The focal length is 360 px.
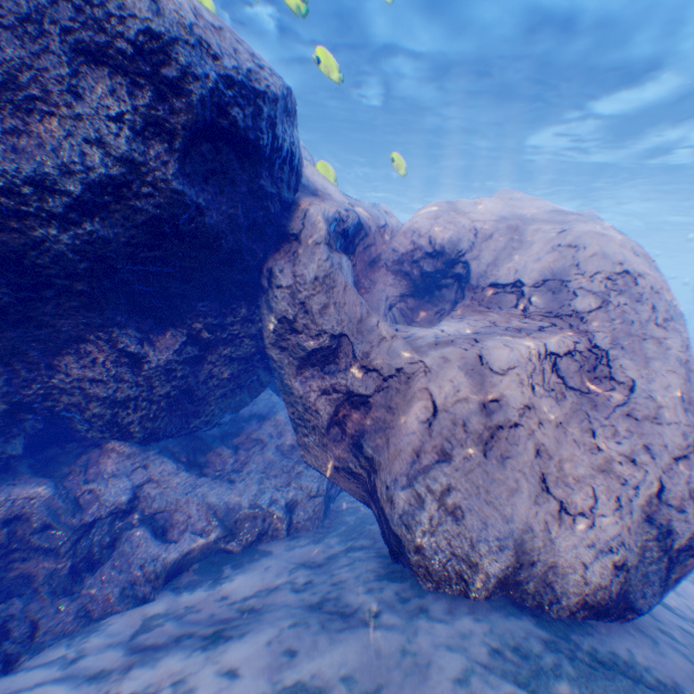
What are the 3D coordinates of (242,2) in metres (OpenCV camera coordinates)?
(-3.20, -10.54, 10.97)

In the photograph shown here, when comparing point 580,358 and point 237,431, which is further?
point 237,431

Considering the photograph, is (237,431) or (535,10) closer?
(237,431)

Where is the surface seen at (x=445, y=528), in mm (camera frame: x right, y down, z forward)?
(1029, 1889, 3811)

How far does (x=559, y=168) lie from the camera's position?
21304 millimetres

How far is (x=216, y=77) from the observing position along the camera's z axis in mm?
3252

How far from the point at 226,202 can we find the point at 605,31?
13406mm

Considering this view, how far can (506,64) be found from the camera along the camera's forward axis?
12483 millimetres

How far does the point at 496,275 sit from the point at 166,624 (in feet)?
20.8

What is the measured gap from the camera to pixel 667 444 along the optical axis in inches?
161

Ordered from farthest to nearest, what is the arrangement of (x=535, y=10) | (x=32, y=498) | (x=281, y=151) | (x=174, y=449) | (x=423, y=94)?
(x=423, y=94), (x=535, y=10), (x=174, y=449), (x=32, y=498), (x=281, y=151)

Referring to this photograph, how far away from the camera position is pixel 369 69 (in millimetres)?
13670

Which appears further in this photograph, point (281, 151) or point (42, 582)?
point (42, 582)

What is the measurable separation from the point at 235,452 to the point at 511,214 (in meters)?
6.72

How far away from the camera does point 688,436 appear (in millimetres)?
4220

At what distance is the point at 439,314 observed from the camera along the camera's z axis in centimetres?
670

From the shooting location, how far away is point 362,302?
16.4 feet

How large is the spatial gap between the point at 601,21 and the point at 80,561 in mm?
17170

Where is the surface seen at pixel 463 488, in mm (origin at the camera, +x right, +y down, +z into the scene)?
(1263, 1530, 3946)

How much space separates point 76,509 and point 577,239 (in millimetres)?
8317

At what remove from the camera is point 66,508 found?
5.13 meters

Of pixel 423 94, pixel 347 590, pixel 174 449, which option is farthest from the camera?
pixel 423 94

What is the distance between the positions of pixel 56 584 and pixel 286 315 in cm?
471
